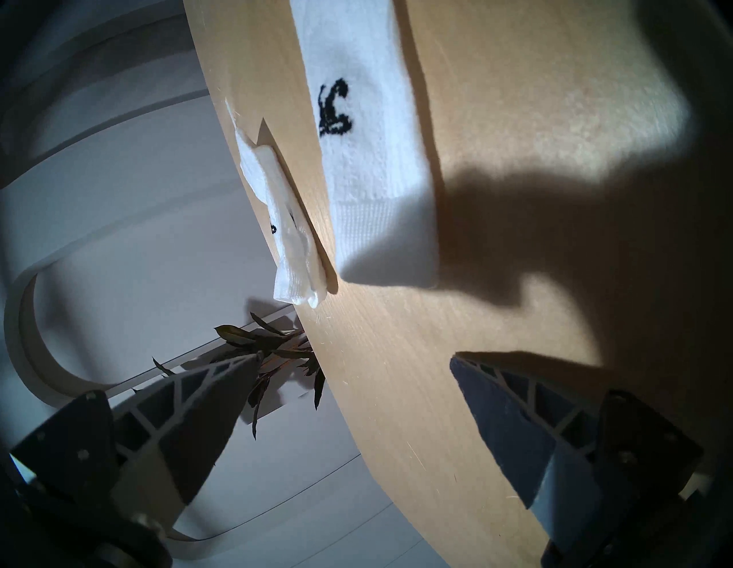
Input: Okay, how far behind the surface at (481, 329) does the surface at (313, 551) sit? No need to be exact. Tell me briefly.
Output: Estimated 160 cm.
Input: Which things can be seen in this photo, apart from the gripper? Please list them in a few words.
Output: Two white socks, wooden tabletop, leafy plant
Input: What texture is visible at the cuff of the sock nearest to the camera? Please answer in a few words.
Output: Fine ribbed knit
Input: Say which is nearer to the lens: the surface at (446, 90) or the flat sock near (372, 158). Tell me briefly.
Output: Closer: the surface at (446, 90)
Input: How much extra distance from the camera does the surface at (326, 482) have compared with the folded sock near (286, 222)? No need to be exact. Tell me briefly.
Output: Looks like 167 cm.
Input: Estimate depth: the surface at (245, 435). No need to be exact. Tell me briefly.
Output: It's roughly 166 cm from the lens.
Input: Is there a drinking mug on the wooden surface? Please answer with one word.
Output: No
